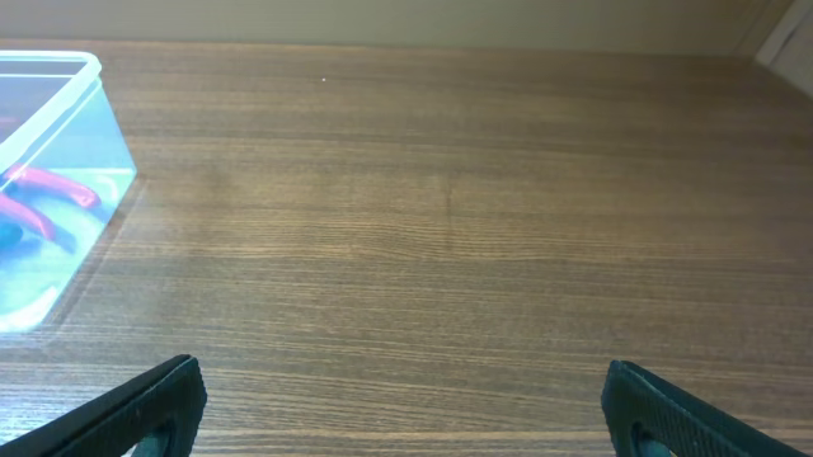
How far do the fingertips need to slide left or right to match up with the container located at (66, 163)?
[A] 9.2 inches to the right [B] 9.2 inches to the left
B

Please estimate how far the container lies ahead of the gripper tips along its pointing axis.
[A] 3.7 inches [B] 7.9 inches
B

